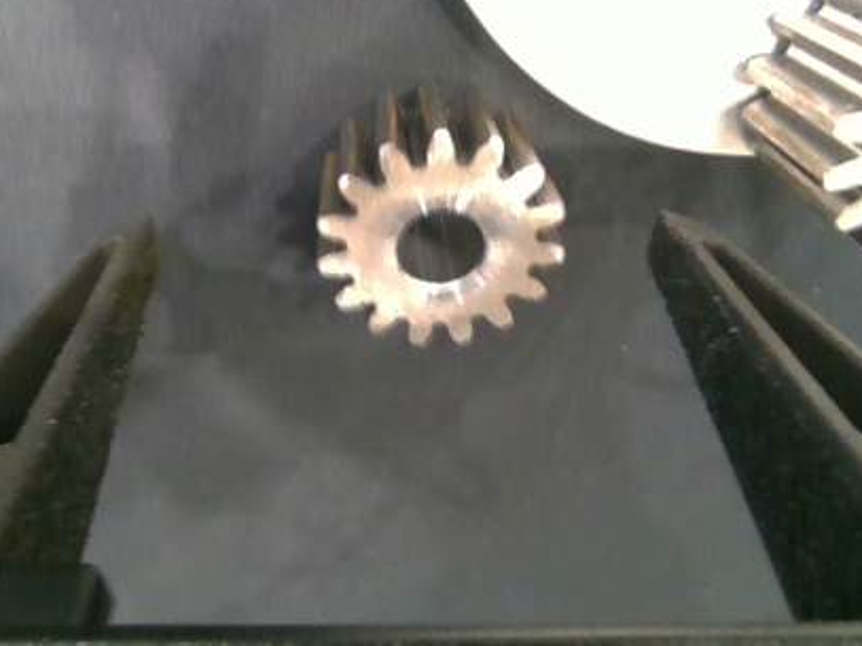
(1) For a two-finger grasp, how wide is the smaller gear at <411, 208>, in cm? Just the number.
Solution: 3.8
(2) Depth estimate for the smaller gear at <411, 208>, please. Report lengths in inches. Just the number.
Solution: 4.2
